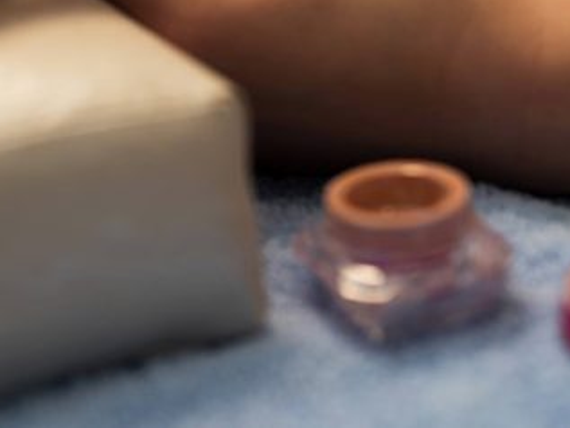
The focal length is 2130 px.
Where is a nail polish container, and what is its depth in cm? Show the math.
Location: (405, 250)
Edges: (319, 220), (504, 285)
Apparent size = √((504 − 319)² + (285 − 220)²) = 196 px
True size ≈ 3.6 cm
Depth = focal length × true size ÷ apparent size = 2130 × 3.6 ÷ 196 = 39.1 cm
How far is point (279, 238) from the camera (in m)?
0.437
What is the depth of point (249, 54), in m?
0.429
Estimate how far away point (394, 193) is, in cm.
40.8
